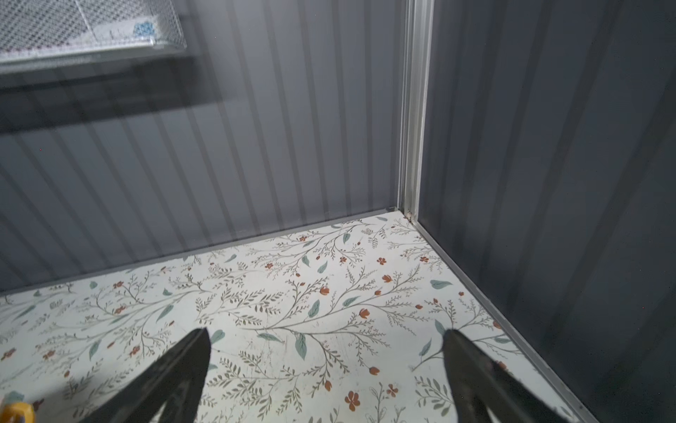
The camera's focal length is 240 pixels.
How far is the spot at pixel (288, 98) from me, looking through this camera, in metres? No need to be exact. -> The camera is 0.45 metres from the spot at pixel (288, 98).
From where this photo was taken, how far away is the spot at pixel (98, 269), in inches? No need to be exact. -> The camera is 21 inches from the spot at pixel (98, 269).
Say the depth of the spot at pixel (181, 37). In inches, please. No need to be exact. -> It's roughly 13 inches from the lens.
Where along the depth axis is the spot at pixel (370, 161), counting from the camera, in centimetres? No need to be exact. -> Estimated at 54 centimetres.
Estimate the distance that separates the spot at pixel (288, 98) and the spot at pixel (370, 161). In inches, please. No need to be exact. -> My estimate is 8 inches.
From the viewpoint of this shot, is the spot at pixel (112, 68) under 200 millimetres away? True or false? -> false
